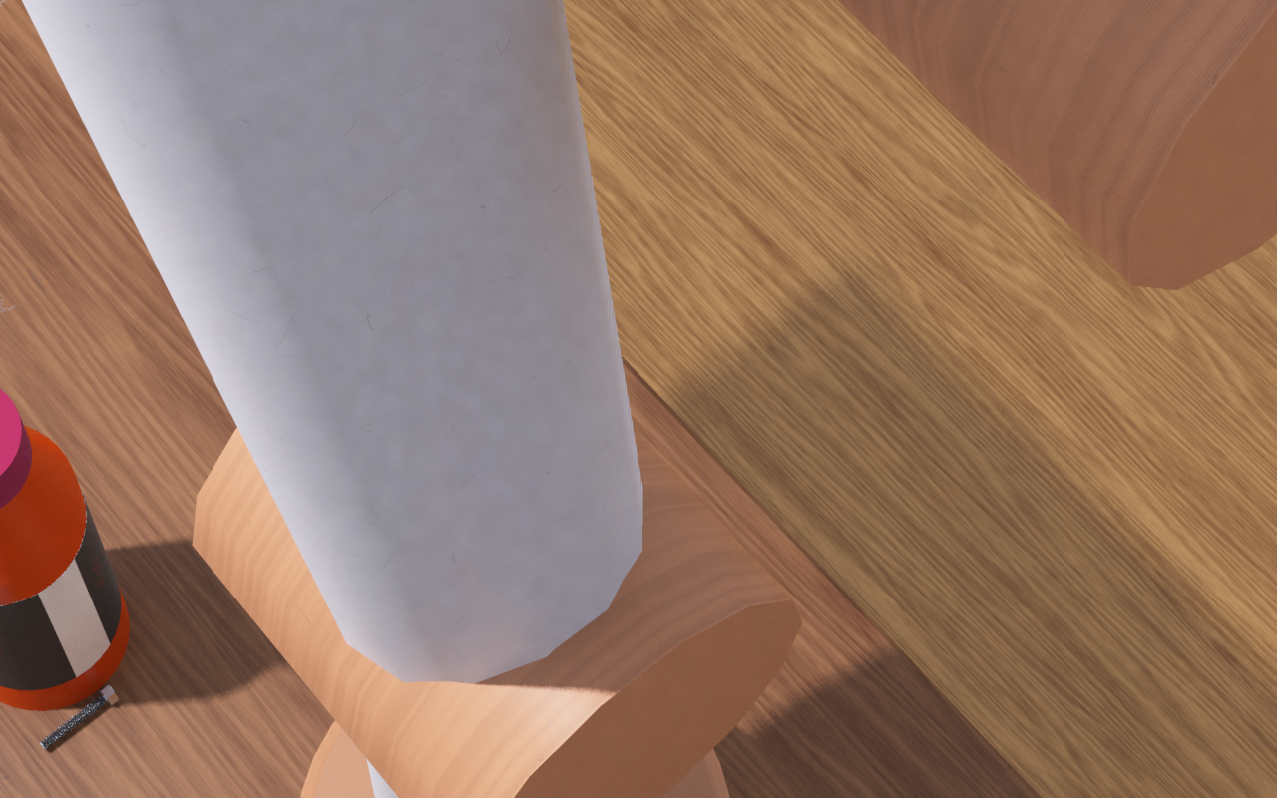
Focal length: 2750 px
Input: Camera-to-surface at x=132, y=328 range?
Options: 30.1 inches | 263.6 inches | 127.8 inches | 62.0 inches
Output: 30.1 inches
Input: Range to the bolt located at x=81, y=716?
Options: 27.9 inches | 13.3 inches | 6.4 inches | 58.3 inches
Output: 27.9 inches
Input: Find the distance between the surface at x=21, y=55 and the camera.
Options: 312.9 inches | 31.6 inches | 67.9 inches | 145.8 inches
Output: 31.6 inches
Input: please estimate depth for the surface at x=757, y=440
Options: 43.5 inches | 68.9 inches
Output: 68.9 inches
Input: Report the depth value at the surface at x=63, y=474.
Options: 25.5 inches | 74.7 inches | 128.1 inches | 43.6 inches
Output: 25.5 inches
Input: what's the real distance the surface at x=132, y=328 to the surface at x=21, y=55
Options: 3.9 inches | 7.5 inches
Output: 3.9 inches
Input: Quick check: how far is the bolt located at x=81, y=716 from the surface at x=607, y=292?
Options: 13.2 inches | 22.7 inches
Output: 13.2 inches
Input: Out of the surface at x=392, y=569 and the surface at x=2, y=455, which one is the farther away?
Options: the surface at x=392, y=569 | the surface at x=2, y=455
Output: the surface at x=2, y=455
